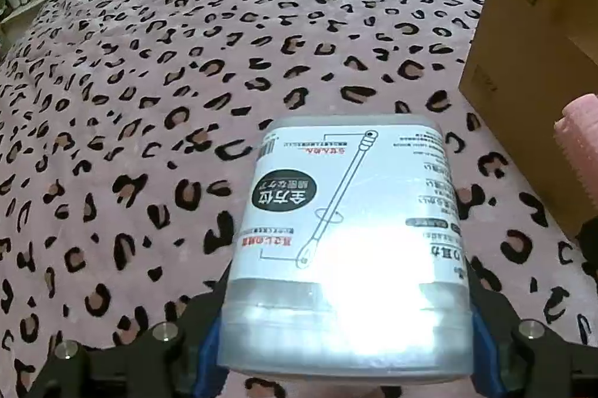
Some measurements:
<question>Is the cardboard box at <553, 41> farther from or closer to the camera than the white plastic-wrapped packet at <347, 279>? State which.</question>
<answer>farther</answer>
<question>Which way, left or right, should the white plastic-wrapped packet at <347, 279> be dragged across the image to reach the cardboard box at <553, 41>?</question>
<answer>right</answer>
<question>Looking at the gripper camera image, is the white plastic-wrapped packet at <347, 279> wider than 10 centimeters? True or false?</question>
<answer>false</answer>
